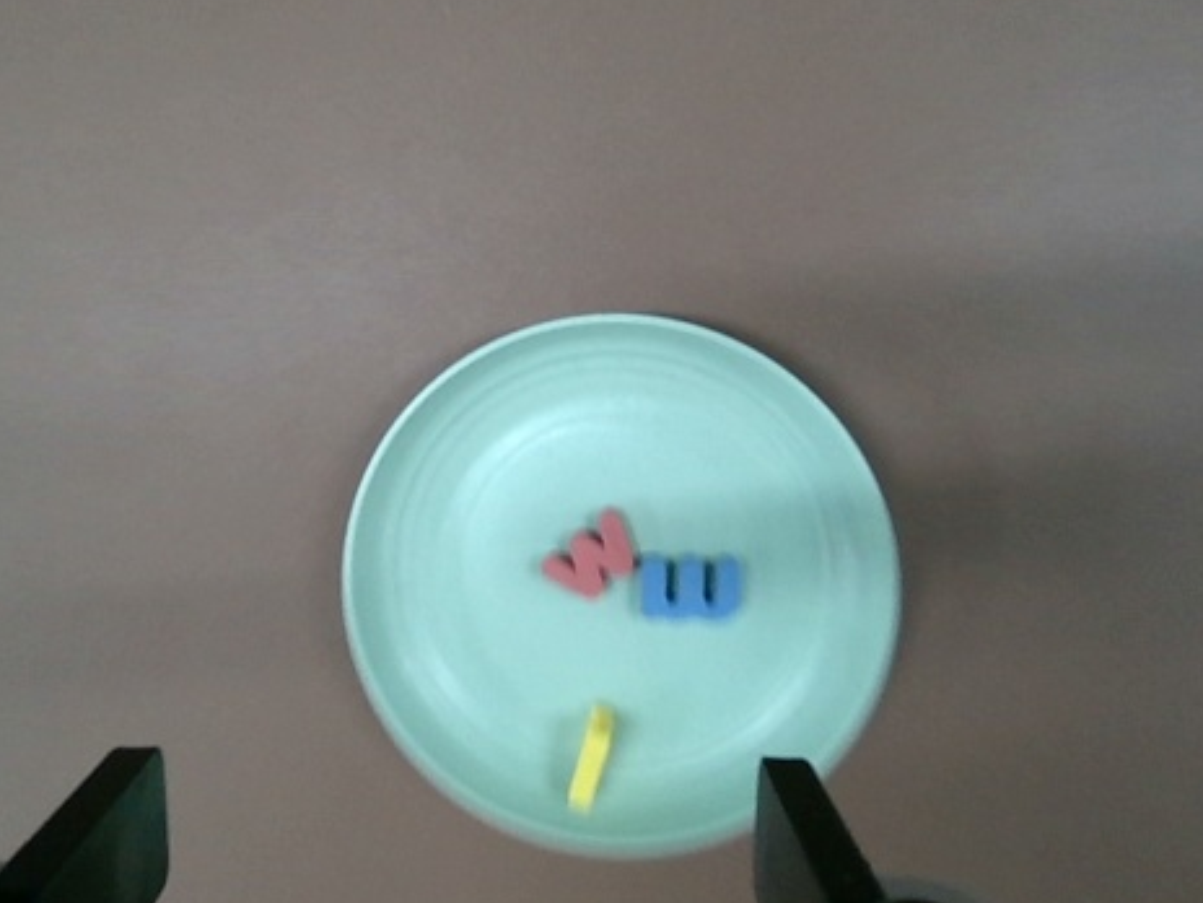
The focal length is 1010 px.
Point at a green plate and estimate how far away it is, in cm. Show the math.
Location: (654, 416)
Edges: (398, 746), (837, 420)
Apparent span = sqrt((837 - 398)**2 + (746 - 420)**2) = 547 px
Physical span ~ 20.2 cm
Distance from the camera = focal length * physical span / apparent span = 1010 * 20.2 / 547 = 37.3 cm
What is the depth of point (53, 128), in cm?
39.3
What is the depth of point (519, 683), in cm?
39.2
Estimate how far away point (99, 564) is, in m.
0.413
